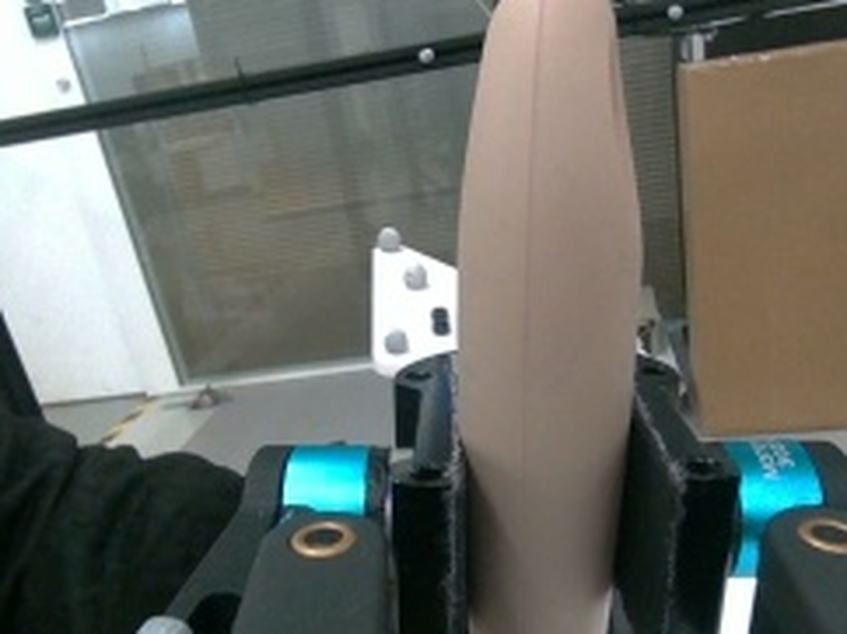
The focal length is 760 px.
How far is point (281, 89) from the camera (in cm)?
91.1
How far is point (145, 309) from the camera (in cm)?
274.9
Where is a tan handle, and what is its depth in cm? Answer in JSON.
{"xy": [547, 232], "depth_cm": 7.8}
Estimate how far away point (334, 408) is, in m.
2.521
